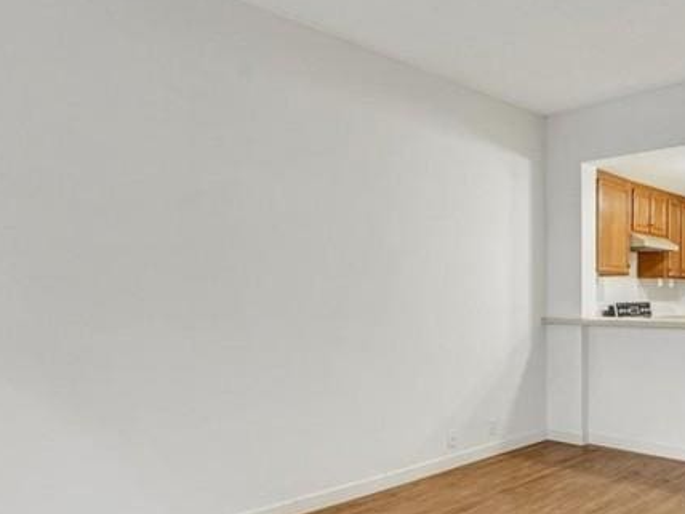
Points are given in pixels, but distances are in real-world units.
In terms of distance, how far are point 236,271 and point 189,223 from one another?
1.12 ft

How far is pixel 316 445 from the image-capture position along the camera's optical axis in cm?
377

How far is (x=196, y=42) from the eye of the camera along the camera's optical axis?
3.51m

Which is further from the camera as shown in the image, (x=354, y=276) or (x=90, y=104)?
(x=354, y=276)

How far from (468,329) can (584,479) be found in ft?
4.51

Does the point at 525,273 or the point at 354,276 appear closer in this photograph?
the point at 354,276

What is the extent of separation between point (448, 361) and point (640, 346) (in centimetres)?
163

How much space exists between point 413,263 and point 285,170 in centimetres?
112

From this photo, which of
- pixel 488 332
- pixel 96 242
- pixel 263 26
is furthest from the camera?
pixel 488 332

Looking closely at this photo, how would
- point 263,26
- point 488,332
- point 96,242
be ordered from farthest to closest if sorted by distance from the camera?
point 488,332 → point 263,26 → point 96,242

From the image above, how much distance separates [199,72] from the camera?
3500mm

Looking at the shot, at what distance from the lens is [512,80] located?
179 inches

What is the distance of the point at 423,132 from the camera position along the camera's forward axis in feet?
14.6

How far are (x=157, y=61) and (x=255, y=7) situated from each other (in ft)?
2.27

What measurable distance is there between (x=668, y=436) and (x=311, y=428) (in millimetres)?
2817

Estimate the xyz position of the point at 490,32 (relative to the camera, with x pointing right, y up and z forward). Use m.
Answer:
(0.93, 1.34, 3.75)

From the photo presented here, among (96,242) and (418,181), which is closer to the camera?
(96,242)

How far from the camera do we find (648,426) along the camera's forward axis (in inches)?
179

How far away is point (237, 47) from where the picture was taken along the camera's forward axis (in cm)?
364

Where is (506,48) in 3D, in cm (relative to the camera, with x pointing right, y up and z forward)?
(109, 133, 397)

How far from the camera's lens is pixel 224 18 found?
11.8ft

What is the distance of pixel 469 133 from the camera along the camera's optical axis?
4745 millimetres

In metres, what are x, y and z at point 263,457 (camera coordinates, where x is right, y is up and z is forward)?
(-0.39, -1.12, 3.57)
